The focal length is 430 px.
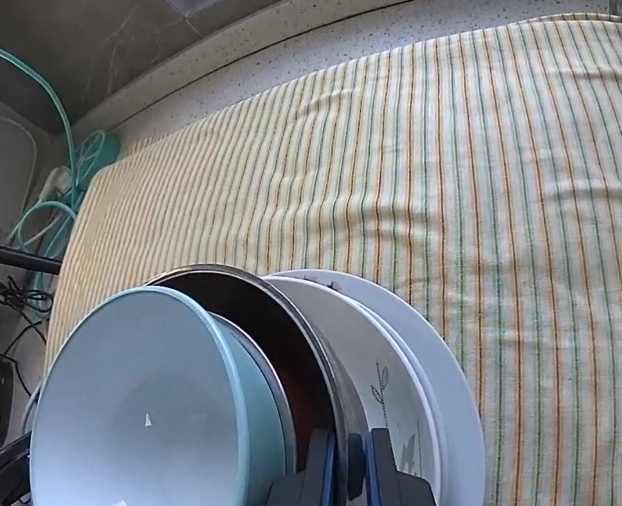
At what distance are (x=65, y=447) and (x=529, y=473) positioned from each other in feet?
0.642

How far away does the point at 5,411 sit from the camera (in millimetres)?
449

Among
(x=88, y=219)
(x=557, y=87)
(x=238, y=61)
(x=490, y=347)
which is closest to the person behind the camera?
(x=490, y=347)

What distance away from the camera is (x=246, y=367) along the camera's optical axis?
0.110 m

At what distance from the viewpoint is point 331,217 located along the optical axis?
0.846ft

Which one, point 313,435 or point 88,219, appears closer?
point 313,435

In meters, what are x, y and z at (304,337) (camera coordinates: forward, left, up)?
(0.125, 0.002, -0.025)

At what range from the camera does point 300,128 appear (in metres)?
0.320

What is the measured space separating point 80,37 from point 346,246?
0.492 metres

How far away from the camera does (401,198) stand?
9.44 inches

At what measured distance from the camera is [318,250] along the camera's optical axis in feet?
0.841

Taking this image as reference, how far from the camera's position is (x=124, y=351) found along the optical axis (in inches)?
5.56

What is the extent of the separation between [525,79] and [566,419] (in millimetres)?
213

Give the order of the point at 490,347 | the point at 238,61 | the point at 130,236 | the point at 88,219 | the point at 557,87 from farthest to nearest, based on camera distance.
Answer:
the point at 238,61
the point at 88,219
the point at 130,236
the point at 557,87
the point at 490,347

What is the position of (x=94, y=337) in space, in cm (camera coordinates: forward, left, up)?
(14.0, 8.0, -2.7)

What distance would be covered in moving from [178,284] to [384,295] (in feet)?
0.306

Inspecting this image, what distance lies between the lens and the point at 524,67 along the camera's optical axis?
25.0 cm

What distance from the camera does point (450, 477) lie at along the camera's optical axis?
0.462ft

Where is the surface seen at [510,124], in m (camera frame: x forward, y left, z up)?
(0.232, -0.117, 0.082)

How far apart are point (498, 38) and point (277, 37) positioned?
278 mm

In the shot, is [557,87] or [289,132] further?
[289,132]

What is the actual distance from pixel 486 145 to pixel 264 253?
0.152m
